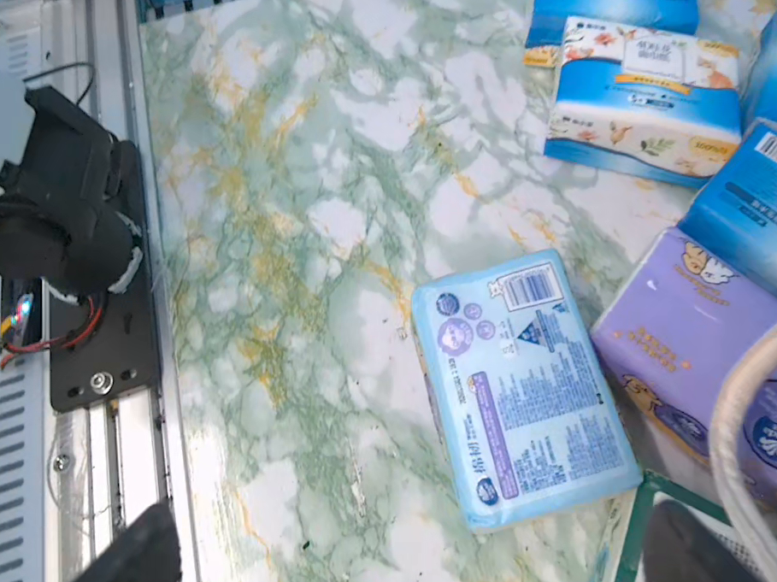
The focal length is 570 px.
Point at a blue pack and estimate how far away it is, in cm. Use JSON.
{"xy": [523, 405], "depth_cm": 33.6}
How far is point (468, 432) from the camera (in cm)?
33.3
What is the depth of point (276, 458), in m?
0.375
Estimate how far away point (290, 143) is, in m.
0.491
